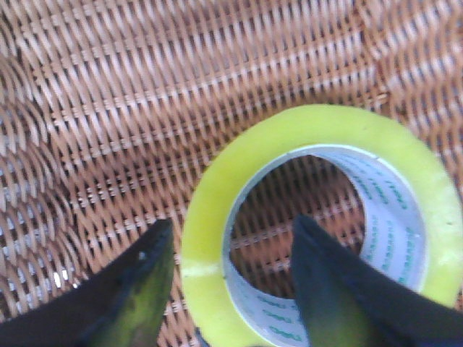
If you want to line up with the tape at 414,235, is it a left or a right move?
right
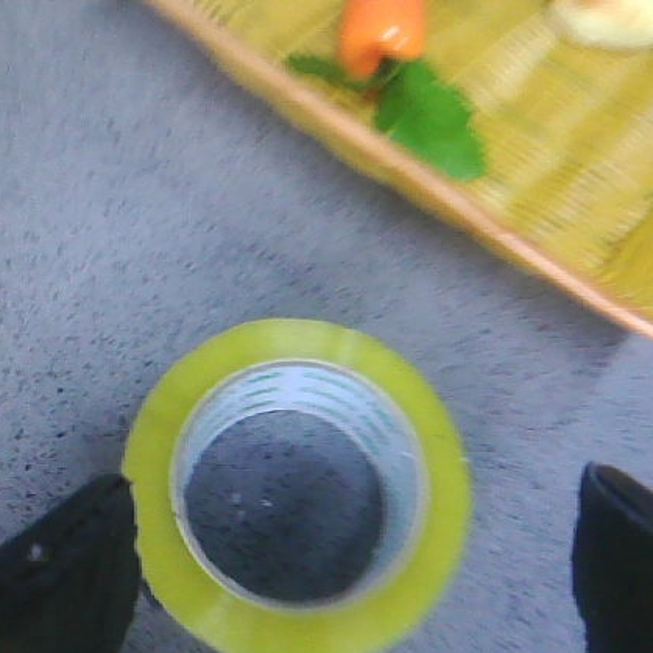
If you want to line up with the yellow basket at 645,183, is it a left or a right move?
right
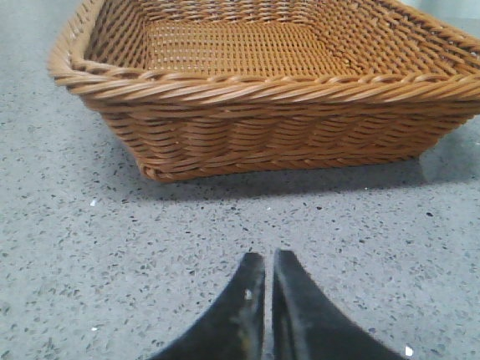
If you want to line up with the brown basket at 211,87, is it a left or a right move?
left
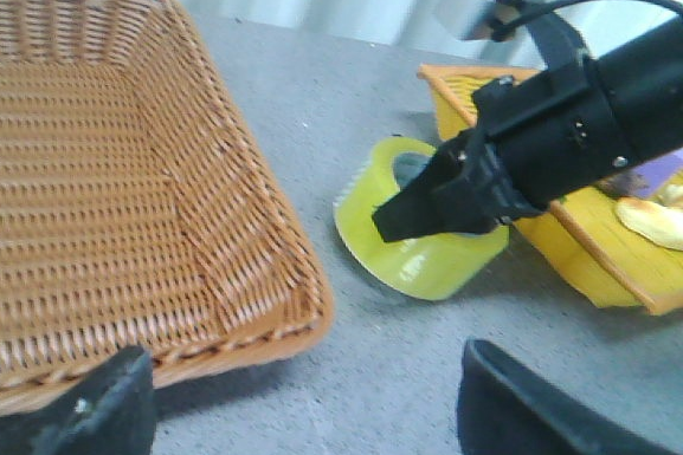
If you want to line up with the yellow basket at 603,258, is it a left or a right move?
right
